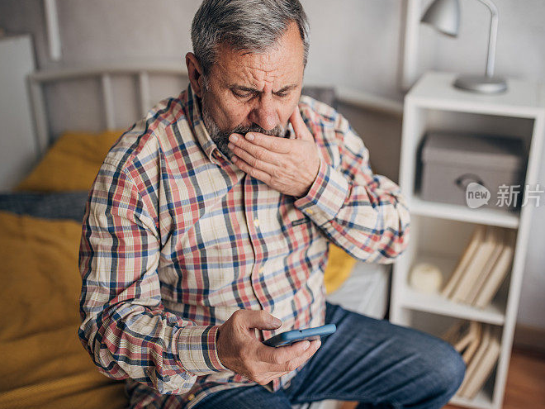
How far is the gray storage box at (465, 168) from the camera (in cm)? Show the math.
Edge pixels: (419, 171), (525, 171)
Actual size: about 27.4 cm
Apparent size = 525 - 419 = 106 px
Focal length: about 570 px
Distance from the camera = focal length * actual size / apparent size = 570 * 27.4 / 106 = 147.3 cm
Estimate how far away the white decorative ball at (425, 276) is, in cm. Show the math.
Edge pixels: (408, 278), (443, 278)
Actual size: about 10.0 cm
Apparent size = 443 - 408 = 35 px
Distance from the camera = focal length * actual size / apparent size = 570 * 10.0 / 35 = 162.9 cm
